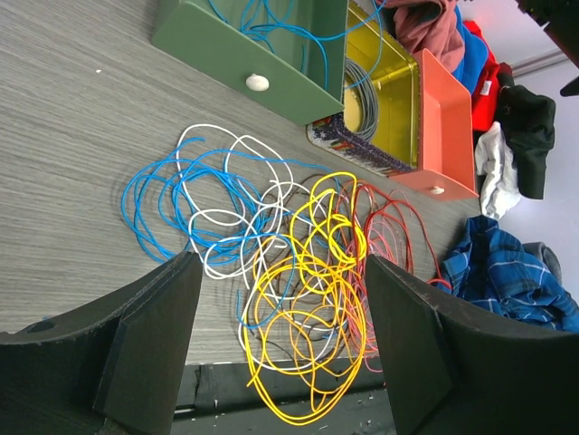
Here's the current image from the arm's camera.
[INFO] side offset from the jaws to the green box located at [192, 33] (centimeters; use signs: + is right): -7.3
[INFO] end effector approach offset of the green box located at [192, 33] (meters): 0.211
